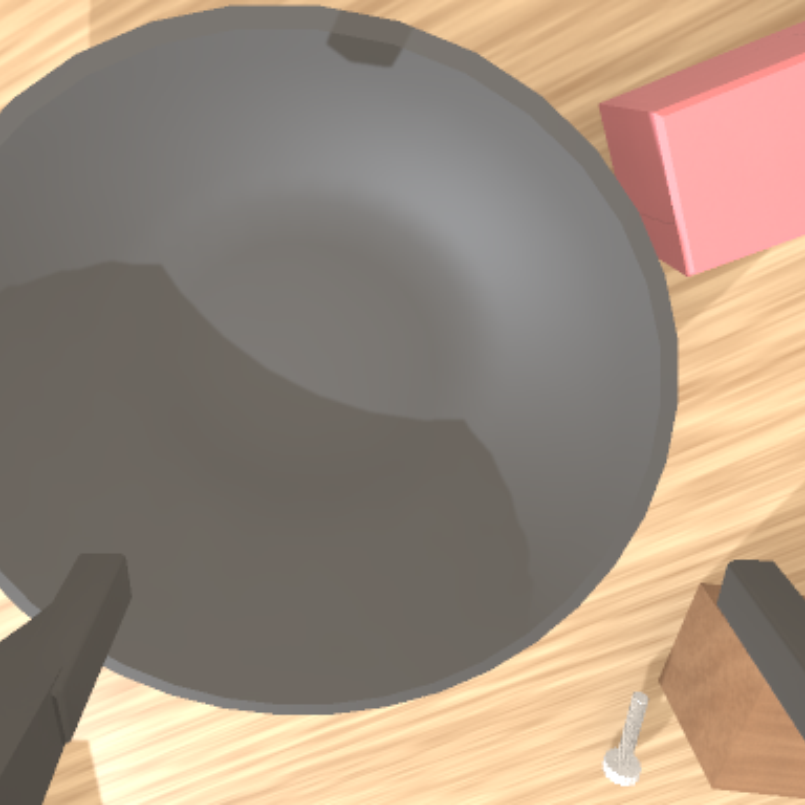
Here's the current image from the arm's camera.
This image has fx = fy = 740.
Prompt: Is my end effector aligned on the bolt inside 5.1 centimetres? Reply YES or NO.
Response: NO

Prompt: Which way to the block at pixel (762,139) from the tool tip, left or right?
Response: right

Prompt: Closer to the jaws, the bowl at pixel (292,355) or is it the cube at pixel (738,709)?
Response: the bowl

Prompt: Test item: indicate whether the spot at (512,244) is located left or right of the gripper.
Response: right

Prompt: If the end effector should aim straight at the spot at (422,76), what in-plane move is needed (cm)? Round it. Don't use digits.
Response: left: zero centimetres; up: seven centimetres

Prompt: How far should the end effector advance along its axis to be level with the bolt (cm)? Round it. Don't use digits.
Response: five centimetres

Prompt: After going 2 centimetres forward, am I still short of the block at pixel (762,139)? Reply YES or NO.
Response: YES

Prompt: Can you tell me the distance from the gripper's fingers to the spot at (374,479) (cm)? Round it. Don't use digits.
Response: six centimetres

